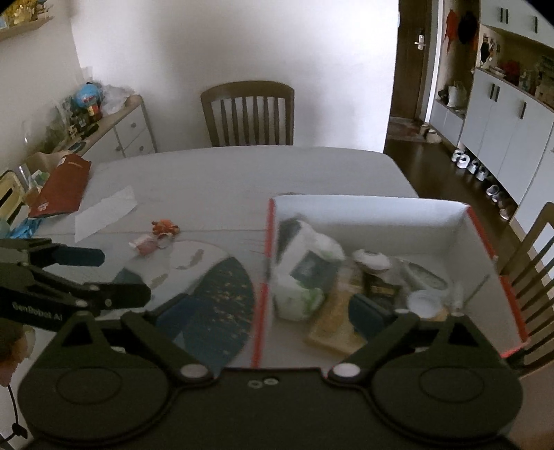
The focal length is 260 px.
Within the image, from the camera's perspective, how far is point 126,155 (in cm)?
101.9

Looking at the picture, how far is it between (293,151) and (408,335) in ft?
1.88

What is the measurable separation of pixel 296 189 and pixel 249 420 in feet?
1.54

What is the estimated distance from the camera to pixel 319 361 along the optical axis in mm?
266

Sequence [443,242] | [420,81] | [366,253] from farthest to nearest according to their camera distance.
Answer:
[420,81], [443,242], [366,253]

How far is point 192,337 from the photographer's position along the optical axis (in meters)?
0.30

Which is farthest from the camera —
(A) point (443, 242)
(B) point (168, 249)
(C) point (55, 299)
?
(B) point (168, 249)

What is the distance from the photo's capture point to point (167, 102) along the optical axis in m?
1.13

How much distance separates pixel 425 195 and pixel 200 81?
1.66 meters

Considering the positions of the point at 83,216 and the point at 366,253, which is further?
the point at 83,216

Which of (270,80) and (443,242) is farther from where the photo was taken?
(270,80)

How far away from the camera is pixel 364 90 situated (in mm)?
1069

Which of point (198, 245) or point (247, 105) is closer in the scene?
point (198, 245)

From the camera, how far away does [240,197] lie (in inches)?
19.04

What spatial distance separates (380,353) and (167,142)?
1491 mm

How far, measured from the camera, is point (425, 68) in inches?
80.81

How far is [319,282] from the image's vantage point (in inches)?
10.76

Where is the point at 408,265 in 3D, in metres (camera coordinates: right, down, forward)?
(0.183, 0.038, 0.310)

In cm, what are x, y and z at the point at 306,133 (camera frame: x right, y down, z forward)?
(17.9, -54.2, 126.6)

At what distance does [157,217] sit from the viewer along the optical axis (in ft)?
1.51

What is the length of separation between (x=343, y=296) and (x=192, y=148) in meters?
1.30

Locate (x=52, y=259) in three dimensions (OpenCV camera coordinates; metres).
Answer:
(-0.204, 0.021, 0.175)

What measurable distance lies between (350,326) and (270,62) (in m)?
1.17
